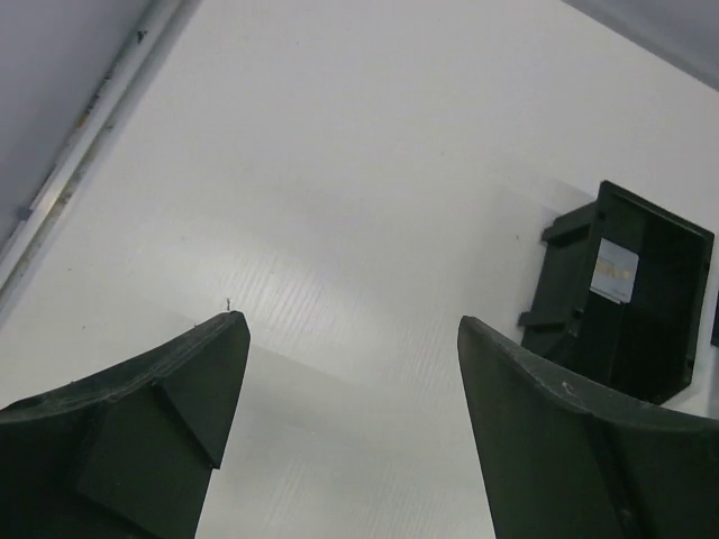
point x=212, y=84 z distance from camera (millimetres): 396
depth of point x=164, y=285 (millimetres): 354
depth of point x=281, y=370 (millimetres): 362
camera-to-point x=81, y=35 distance (millimetres): 353
